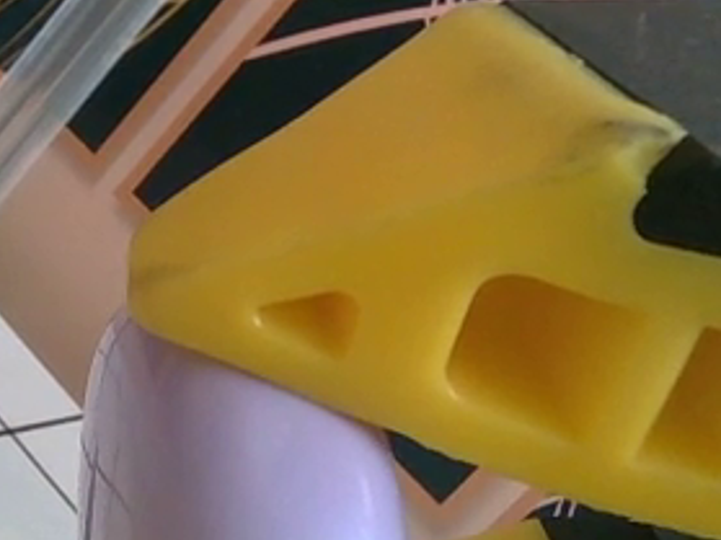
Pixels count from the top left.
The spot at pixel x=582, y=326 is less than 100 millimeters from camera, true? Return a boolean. True
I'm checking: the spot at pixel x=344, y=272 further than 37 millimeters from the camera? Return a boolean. True
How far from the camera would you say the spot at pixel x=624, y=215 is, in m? 0.062 meters.
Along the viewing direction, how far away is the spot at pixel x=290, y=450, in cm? 7.1 centimeters.
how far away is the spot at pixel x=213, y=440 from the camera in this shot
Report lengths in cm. 7.1 centimeters.
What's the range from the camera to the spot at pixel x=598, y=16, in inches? 3.5 inches.
